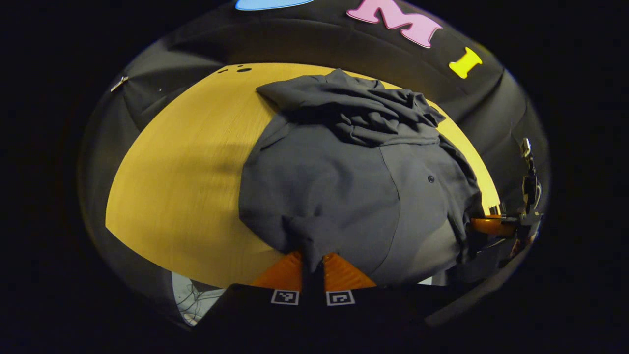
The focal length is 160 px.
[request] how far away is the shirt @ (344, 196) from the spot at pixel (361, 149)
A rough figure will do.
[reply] 9 cm
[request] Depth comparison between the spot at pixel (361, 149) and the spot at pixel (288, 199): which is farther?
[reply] the spot at pixel (361, 149)
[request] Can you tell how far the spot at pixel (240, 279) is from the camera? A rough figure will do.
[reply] 11 cm
